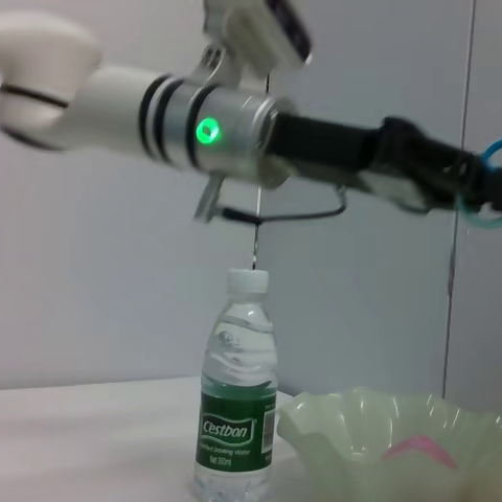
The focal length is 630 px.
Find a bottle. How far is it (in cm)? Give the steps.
Location: (236, 429)
Edge pixels: (202, 383), (276, 389)
Size in the image = √((276 - 202)² + (389 - 383)²) = 74 px
True size ≈ 5.7 cm
Depth = focal length · true size / size in the image = 630 · 5.7 / 74 = 48.5 cm
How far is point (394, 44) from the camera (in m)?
0.756
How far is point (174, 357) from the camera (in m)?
0.922
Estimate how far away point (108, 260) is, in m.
0.860
